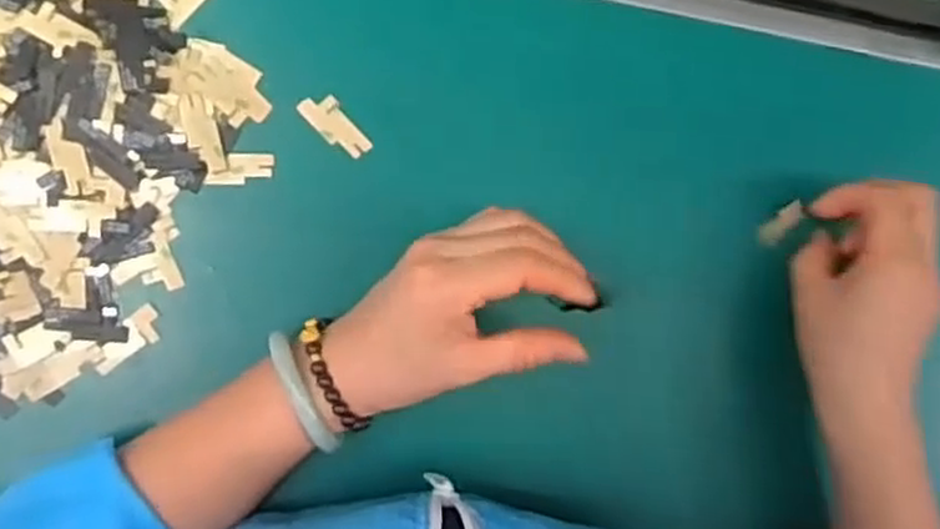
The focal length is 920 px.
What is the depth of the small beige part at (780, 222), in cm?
50.0
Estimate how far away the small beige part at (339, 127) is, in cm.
47.4
